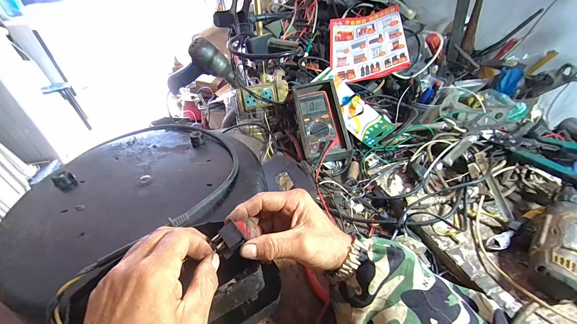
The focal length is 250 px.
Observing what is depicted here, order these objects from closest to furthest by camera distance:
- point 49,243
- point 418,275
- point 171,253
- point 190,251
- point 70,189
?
point 171,253 < point 190,251 < point 418,275 < point 49,243 < point 70,189

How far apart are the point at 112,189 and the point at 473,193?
0.600 metres

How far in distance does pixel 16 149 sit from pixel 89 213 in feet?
7.070

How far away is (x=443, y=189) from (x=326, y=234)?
31.9 centimetres

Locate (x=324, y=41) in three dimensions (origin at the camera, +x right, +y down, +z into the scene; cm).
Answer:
(12.8, -42.6, 86.8)

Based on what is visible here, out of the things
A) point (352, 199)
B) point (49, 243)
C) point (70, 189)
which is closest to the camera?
point (49, 243)

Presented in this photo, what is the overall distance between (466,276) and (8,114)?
260.8 cm

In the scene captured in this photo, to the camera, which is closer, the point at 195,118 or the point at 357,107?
the point at 357,107

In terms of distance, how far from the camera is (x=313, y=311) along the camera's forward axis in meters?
0.339

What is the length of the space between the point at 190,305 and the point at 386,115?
26.38 inches

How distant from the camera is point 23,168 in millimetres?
1659

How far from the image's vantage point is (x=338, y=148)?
0.564 metres

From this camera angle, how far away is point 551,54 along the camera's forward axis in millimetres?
792

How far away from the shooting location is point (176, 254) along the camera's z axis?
7.63 inches

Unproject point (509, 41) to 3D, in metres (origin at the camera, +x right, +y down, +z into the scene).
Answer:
(0.689, -0.376, 0.764)

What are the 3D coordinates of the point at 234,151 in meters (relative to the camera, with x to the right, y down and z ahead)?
(-0.091, -0.018, 0.417)

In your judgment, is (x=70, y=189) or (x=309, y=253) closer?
(x=309, y=253)

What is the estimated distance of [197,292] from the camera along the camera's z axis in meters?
0.200

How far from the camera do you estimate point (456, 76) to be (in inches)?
30.97

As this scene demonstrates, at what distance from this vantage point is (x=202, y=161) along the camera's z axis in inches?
15.86

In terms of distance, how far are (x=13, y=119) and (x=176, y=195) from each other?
7.420ft

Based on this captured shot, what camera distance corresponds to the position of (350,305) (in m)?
0.258

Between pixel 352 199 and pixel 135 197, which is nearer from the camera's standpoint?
pixel 135 197
